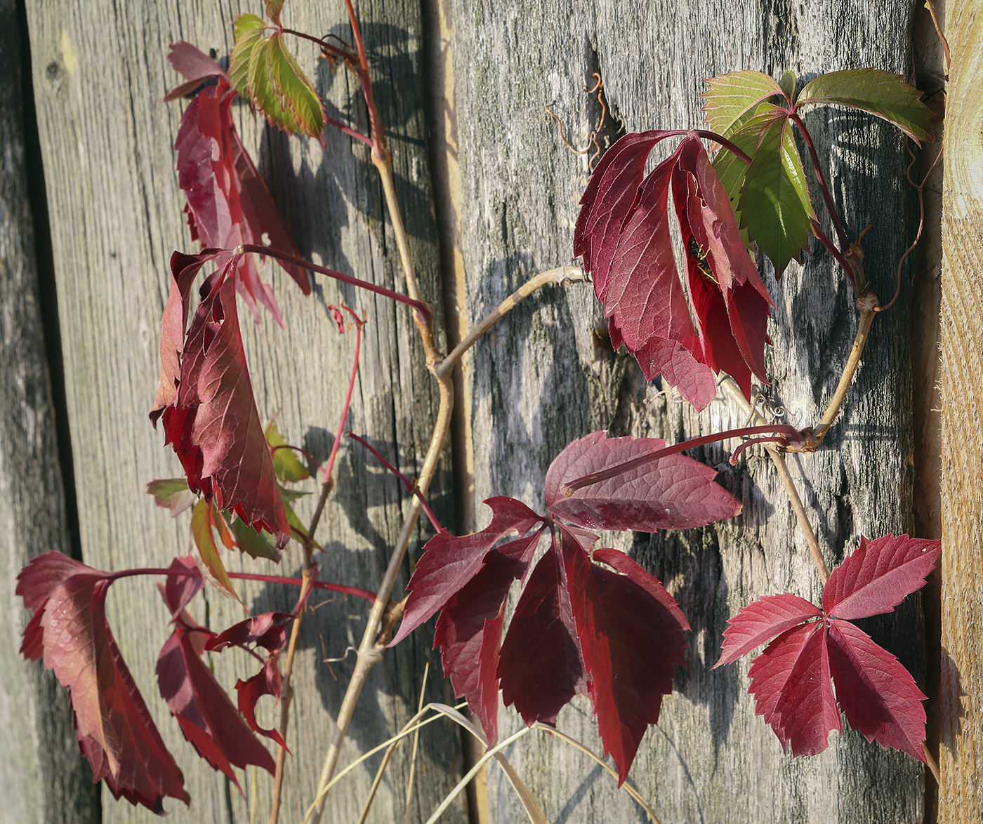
Input: Set the gripper width for the green leaflet located at (776, 196): how wide is it?
a) 2 centimetres
b) 4 centimetres
Output: a
Input: What size is the green leaflet located at (776, 196) along its longest edge?
a) 3 centimetres
b) 5 centimetres
Output: b
Input: 8 centimetres of clearance, enough for the palmate compound leaf located at (566, 597)?
a) Yes
b) No
Output: b
Input: Please, the length of the red vine leaf located at (222, 416)?
a) 5 centimetres
b) 9 centimetres
Output: b
Input: Distance of the green leaflet located at (776, 196) from the lens?
a) 18 centimetres
b) 47 centimetres
c) 29 centimetres
d) 77 centimetres
Output: c
